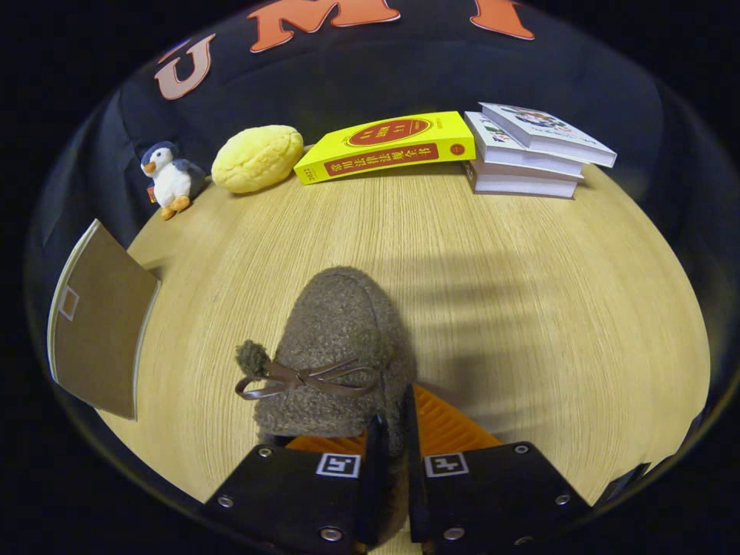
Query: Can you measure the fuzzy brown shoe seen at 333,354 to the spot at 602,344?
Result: approx. 21.5 cm
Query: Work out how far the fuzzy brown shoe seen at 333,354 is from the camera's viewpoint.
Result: approx. 13.1 cm
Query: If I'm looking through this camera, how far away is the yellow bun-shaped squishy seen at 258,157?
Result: approx. 32.7 cm
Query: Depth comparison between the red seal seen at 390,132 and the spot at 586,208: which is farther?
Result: the red seal seen at 390,132
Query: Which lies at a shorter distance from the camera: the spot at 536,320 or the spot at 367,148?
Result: the spot at 536,320
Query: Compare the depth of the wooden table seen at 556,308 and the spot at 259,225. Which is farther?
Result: the spot at 259,225
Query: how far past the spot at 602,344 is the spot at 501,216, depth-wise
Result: approx. 10.9 cm
